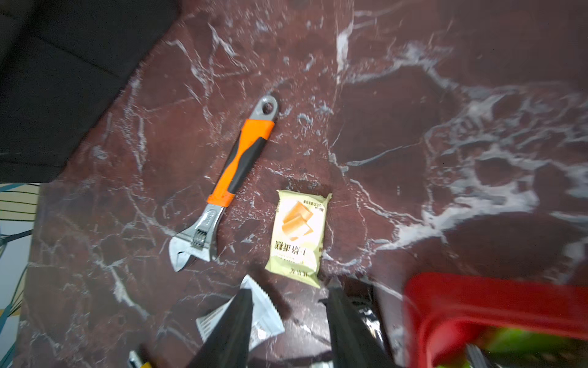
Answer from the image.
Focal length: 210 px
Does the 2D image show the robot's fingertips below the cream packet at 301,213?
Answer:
Yes.
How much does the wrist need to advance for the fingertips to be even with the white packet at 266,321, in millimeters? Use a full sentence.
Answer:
The gripper's remaining advance to be level with the white packet at 266,321 is 54 mm.
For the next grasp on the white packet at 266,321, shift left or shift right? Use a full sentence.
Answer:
The white packet at 266,321 is positioned to the gripper's left.
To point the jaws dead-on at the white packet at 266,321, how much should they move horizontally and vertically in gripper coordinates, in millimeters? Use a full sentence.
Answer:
The in-plane displacement from the gripper axis to the white packet at 266,321 amounts to 21 mm to the left and 105 mm down.
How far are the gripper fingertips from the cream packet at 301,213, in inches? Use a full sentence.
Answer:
Measured at the fingertips, my distance to the cream packet at 301,213 is 3.6 in.
